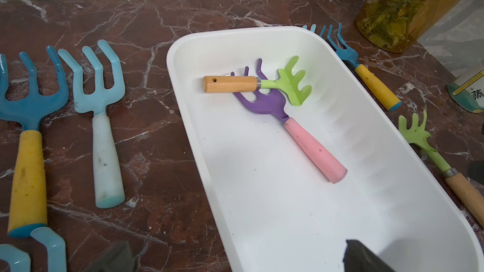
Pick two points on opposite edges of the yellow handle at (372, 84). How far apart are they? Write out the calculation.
Real span ≈ 10.1 cm
Opposite edges: (356, 67), (396, 108)
Span in pixels = √((396 − 356)² + (108 − 67)²) = 57 px
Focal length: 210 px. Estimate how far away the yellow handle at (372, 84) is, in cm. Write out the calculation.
Distance from the camera = focal length × real span ÷ span in pixels = 210 × 10.1 ÷ 57 = 37.2 cm
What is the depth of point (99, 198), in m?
0.206
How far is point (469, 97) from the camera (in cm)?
44.4
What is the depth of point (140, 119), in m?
0.281
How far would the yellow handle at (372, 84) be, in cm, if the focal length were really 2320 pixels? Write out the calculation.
Distance from the camera = focal length × real span ÷ span in pixels = 2320 × 10.1 ÷ 57 = 411.1 cm
